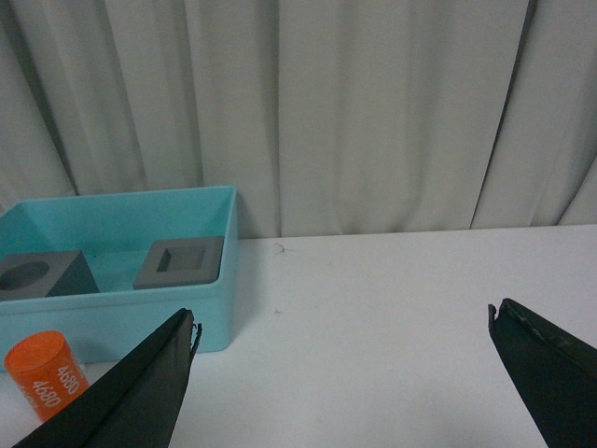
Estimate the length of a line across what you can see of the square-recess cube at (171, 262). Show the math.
Actual size ≈ 9.0 cm
Opposite edges: (142, 265), (220, 259)
Size in the image = √((220 − 142)² + (265 − 259)²) = 78 px
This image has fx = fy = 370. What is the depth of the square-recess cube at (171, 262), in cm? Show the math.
Depth = focal length × actual size ÷ size in the image = 370 × 9.0 ÷ 78 = 42.7 cm
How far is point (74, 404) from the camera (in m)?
0.067
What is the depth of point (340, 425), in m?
0.346
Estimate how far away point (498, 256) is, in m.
0.568
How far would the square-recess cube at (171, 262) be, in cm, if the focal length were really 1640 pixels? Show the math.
Depth = focal length × actual size ÷ size in the image = 1640 × 9.0 ÷ 78 = 189.2 cm
